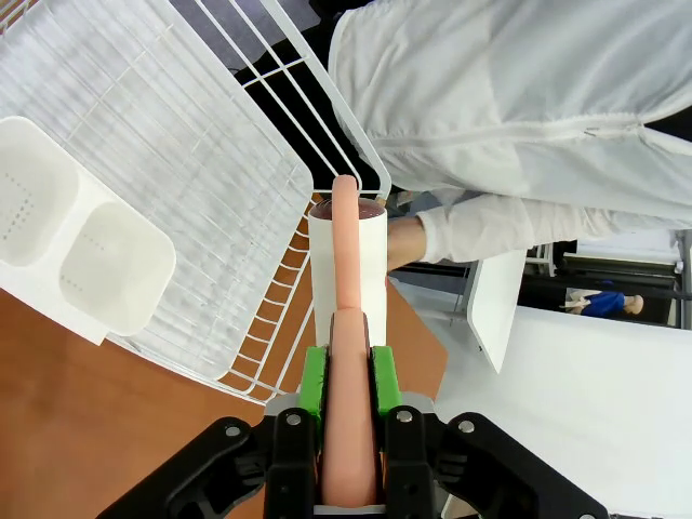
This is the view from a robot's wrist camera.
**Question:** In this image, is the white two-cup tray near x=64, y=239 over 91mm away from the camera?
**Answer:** yes

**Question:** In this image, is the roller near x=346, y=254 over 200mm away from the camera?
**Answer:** no

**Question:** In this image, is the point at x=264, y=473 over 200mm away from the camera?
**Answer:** no

